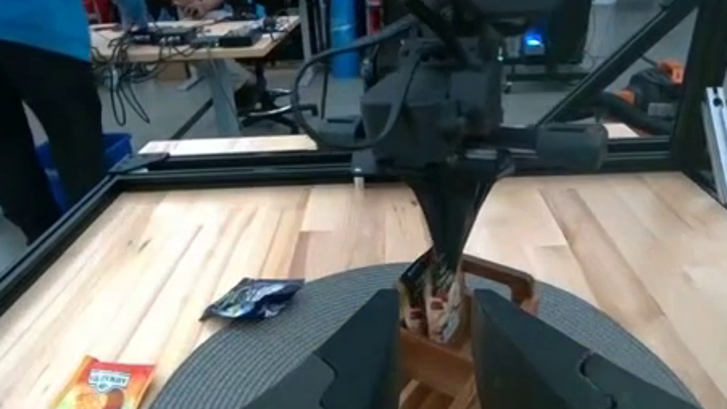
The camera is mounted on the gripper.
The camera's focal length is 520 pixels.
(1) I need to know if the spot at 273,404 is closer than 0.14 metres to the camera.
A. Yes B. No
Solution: A. Yes
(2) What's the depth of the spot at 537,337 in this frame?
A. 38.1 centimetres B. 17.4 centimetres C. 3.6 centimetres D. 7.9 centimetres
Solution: D. 7.9 centimetres
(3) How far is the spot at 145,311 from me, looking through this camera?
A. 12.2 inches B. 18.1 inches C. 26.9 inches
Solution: B. 18.1 inches
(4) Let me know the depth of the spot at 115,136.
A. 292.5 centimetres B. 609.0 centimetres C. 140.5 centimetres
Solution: A. 292.5 centimetres
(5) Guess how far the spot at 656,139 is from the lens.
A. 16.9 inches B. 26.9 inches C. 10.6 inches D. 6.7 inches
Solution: B. 26.9 inches
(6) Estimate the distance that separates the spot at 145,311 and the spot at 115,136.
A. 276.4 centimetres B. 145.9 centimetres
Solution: A. 276.4 centimetres
